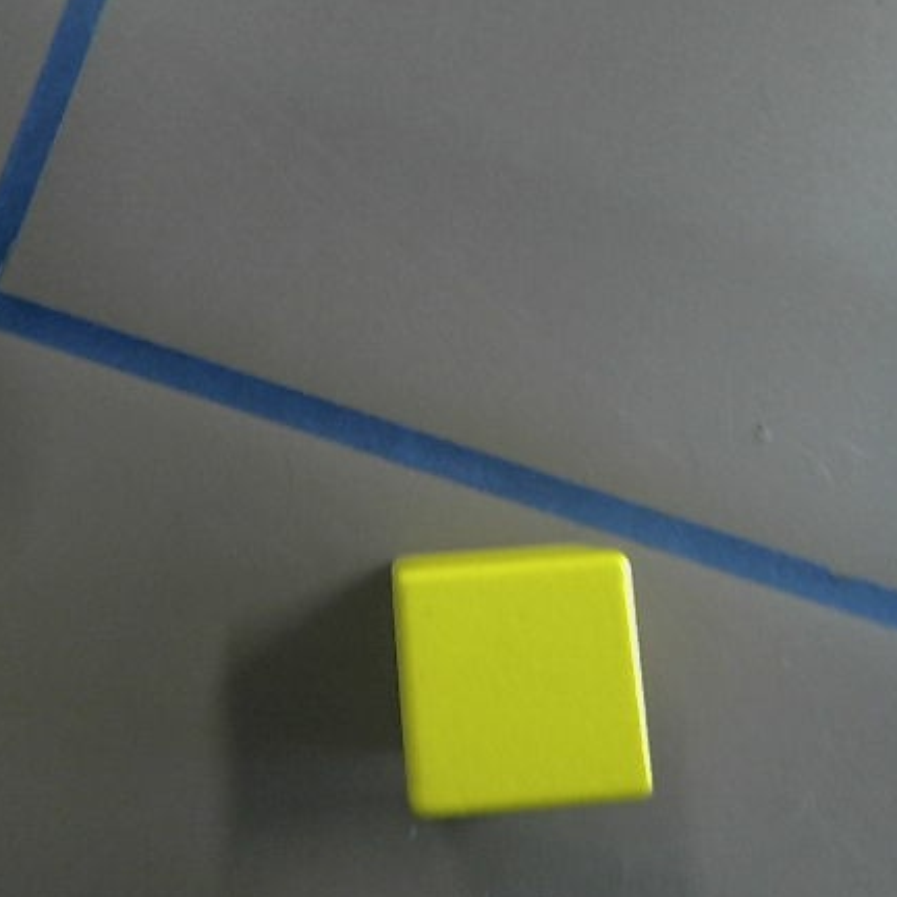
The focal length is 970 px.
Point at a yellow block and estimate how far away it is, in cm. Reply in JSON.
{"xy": [524, 709], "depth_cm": 19.6}
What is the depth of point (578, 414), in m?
0.251
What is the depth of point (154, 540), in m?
0.244
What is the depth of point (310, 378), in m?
0.249
